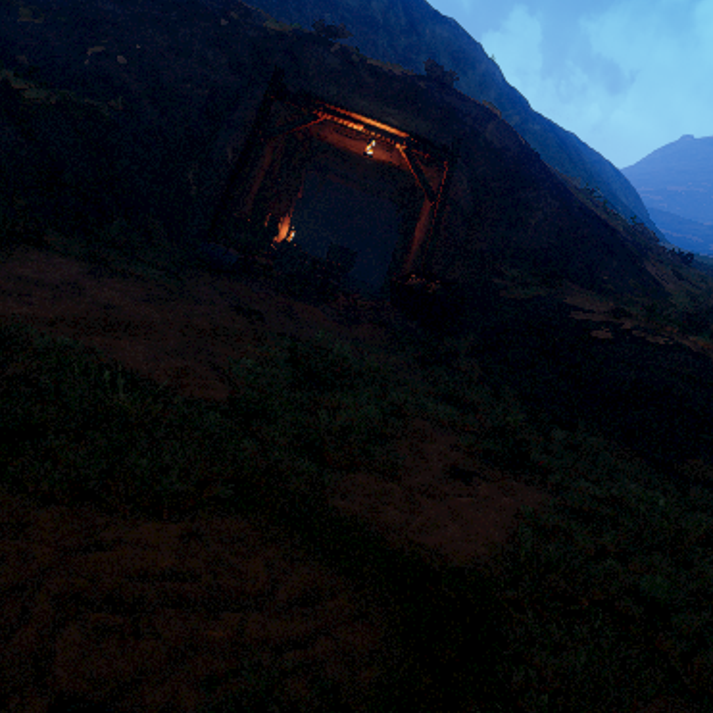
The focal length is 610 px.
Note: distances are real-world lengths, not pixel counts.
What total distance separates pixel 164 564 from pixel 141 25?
70.0ft

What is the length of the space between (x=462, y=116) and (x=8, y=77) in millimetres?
12699

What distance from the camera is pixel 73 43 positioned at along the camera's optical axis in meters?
18.3

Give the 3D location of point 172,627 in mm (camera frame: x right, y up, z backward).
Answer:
(-651, -973, -2250)

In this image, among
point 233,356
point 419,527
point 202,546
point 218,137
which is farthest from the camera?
point 218,137

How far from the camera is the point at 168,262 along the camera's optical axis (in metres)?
13.5

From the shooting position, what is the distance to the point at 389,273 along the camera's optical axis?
67.3ft

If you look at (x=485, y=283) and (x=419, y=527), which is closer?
(x=419, y=527)

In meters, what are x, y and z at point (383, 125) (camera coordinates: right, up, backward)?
(0.75, 5.84, -15.82)

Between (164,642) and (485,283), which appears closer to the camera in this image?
(164,642)

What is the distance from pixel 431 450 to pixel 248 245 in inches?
428

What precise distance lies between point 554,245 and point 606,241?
2199 mm

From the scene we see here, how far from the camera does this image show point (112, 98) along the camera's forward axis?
54.9 feet

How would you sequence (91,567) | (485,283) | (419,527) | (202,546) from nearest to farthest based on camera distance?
(91,567), (202,546), (419,527), (485,283)

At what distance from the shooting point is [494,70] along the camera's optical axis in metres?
55.8

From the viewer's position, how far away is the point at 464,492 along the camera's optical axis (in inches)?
200

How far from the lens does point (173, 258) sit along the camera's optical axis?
14.2 metres

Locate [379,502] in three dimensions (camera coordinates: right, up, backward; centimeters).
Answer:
(17, -100, -418)

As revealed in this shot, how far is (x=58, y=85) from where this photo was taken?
53.5 ft

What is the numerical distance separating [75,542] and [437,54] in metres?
53.8

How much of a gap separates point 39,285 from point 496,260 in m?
12.5

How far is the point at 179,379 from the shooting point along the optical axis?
5.93 m

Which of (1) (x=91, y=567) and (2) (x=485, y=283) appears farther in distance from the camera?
(2) (x=485, y=283)
